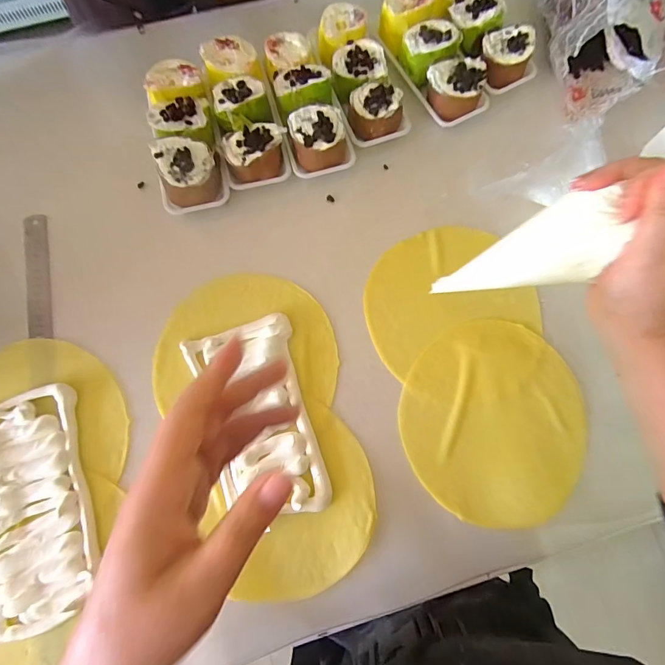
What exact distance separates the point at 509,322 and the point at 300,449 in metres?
0.284

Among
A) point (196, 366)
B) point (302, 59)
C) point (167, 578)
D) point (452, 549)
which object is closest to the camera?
point (167, 578)

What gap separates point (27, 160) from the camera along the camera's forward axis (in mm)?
552

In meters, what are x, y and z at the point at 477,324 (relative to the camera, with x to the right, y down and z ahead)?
(0.172, -0.009, 0.492)

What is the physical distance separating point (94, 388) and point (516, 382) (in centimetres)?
47.6

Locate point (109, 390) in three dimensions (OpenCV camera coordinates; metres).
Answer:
(-0.247, 0.064, 0.466)

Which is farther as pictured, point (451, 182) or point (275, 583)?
point (451, 182)

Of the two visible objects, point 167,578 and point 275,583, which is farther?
point 275,583

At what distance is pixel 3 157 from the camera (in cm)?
55.6

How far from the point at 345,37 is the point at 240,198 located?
0.248 meters

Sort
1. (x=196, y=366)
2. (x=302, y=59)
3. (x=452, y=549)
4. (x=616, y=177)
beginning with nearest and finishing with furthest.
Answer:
1. (x=616, y=177)
2. (x=452, y=549)
3. (x=196, y=366)
4. (x=302, y=59)

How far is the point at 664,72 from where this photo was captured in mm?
477

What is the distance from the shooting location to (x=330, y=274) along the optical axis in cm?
50.7

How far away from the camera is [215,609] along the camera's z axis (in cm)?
18.2

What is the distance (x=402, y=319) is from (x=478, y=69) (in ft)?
1.077

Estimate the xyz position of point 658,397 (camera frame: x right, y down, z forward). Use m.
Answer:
(0.225, 0.045, 0.286)

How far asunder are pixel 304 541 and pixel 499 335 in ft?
1.035

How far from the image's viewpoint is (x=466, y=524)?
439 mm

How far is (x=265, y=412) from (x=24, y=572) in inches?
14.49

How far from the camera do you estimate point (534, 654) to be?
0.279 m

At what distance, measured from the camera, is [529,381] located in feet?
1.565

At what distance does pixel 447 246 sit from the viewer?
20.32 inches

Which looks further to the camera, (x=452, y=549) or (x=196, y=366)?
(x=196, y=366)
